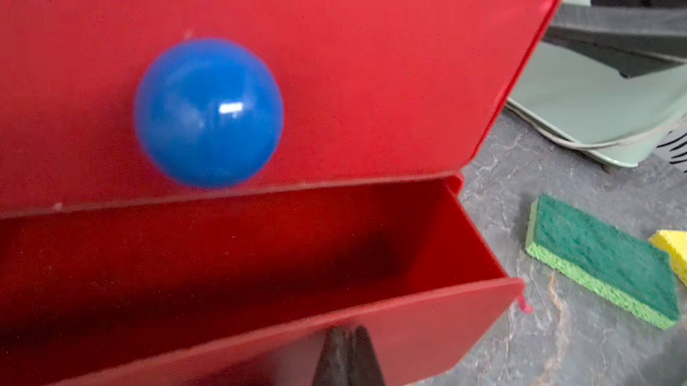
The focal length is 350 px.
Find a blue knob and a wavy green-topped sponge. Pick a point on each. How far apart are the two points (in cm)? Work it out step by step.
Blue knob: at (210, 98), depth ≈ 6.5 cm
Wavy green-topped sponge: at (603, 258), depth ≈ 29.9 cm
Gap in the image plane ≈ 26.4 cm
Depth gap = 29.9 - 6.5 = 23.4 cm
Straight-line distance = √(gap in the image plane² + depth gap²) = √(26.4² + 23.4²) = 35.3 cm
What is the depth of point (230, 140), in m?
0.068
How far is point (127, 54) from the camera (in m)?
0.069
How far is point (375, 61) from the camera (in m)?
0.087
